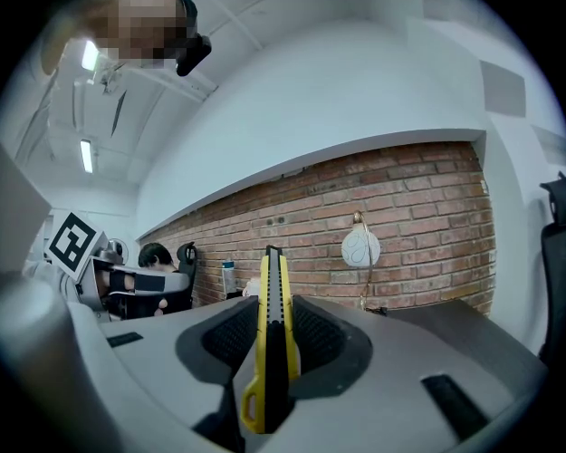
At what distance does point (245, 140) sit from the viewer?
0.677m

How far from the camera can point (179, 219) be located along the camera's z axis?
1265 mm

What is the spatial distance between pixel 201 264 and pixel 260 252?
631 millimetres

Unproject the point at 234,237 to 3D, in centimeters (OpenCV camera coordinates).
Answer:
(-31.4, 7.3, 84.5)

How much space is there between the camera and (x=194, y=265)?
32.21 inches

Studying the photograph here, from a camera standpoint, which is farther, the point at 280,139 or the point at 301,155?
the point at 280,139

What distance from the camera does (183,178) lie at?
1023mm

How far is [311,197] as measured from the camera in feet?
2.080

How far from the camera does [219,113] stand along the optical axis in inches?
34.12

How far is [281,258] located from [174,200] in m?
1.429

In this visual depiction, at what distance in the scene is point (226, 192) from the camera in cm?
79.6

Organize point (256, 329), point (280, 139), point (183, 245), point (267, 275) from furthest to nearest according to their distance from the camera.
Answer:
point (183, 245), point (280, 139), point (267, 275), point (256, 329)

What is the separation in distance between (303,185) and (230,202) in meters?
0.514

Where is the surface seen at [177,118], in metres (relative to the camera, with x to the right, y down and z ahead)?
(-1.649, -1.742, 1.499)

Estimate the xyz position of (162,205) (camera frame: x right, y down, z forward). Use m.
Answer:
(-1.411, -0.258, 1.278)

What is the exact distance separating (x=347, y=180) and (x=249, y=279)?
2.405 feet

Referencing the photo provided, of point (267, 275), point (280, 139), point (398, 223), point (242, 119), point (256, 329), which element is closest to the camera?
point (256, 329)

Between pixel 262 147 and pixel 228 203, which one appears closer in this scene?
pixel 262 147

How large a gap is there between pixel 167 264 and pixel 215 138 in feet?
3.134

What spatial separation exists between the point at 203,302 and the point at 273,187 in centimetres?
109.3

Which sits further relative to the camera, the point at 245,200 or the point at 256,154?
the point at 245,200

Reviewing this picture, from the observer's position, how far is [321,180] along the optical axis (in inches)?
24.27

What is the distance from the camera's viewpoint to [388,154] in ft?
1.567
